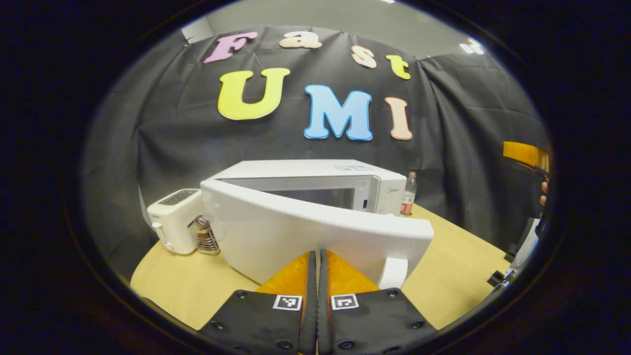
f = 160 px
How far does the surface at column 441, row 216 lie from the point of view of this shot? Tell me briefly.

That's 36.0 in.

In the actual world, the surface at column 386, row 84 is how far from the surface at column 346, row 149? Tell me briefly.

Roughly 23.3 in in a straight line.

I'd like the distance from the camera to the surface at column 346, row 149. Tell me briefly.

Roughly 30.3 in.

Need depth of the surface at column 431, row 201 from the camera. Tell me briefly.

It's roughly 35.5 in from the lens.

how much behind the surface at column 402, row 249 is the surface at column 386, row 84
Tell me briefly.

The surface at column 386, row 84 is 25.0 in farther back.

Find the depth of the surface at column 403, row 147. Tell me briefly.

Maybe 32.8 in.

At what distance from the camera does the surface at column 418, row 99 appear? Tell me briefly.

About 32.1 in.

